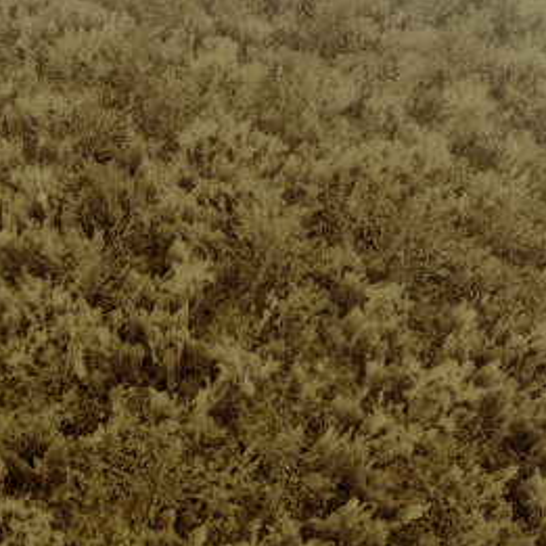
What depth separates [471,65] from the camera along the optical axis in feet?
23.5

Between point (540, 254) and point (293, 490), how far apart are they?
2.86 meters

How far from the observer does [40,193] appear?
4756 millimetres

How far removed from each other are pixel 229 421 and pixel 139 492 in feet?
2.47

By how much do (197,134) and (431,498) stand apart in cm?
301

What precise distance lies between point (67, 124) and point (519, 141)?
4031 millimetres

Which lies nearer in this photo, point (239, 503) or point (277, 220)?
point (239, 503)

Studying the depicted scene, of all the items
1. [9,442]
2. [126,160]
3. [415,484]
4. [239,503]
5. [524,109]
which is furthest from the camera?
[524,109]

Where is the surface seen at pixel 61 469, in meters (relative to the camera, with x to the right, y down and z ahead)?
(-1.07, 0.97, 3.30)

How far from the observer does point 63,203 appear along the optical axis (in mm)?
4587

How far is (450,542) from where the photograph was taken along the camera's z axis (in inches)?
142

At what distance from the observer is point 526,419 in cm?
438

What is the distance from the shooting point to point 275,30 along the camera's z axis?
291 inches

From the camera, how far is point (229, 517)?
374 cm

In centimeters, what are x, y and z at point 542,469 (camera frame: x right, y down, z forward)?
(153, 113, 426)

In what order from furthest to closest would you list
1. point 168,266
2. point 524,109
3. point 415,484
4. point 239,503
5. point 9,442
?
point 524,109, point 168,266, point 415,484, point 239,503, point 9,442

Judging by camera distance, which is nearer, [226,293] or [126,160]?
[226,293]

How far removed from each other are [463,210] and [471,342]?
1469 mm

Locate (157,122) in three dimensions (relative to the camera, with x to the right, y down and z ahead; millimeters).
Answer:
(-1081, -1394, 5951)

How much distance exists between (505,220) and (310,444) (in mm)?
2495

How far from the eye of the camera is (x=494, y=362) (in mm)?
4391

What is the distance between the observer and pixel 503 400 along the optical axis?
4.36m

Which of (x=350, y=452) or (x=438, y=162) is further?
(x=438, y=162)
